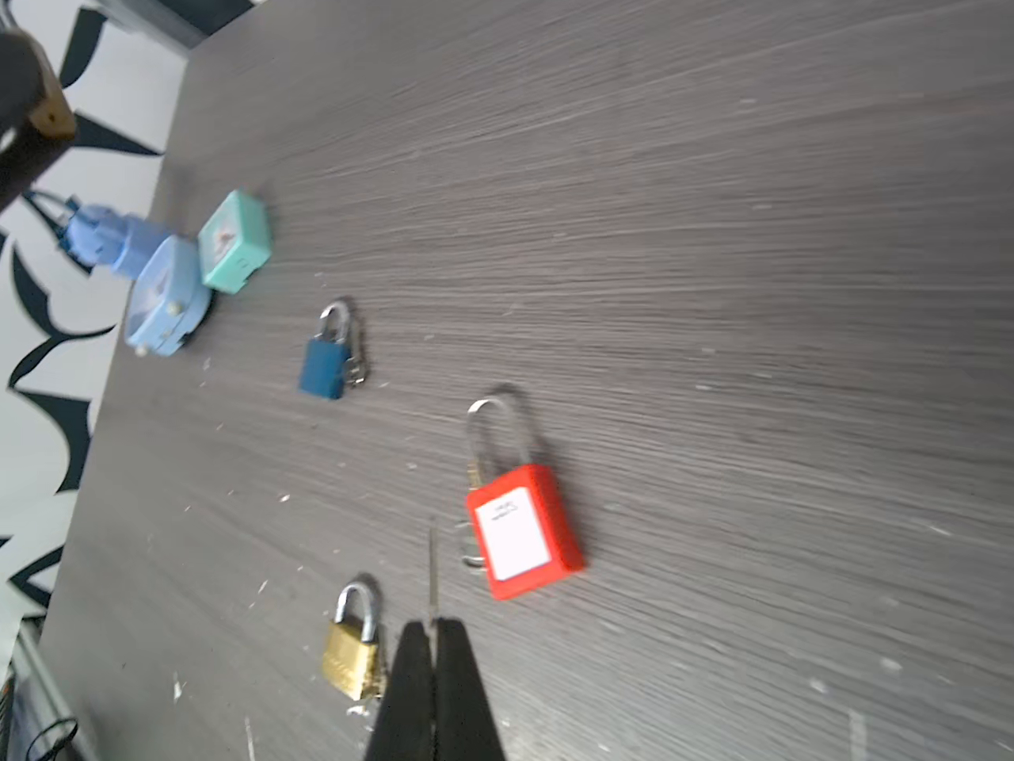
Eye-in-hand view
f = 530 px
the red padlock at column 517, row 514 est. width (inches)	1.7
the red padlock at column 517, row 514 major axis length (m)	0.093
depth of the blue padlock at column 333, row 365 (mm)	353
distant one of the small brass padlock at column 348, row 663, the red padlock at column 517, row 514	small brass padlock
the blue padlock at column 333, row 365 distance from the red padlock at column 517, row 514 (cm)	16.8
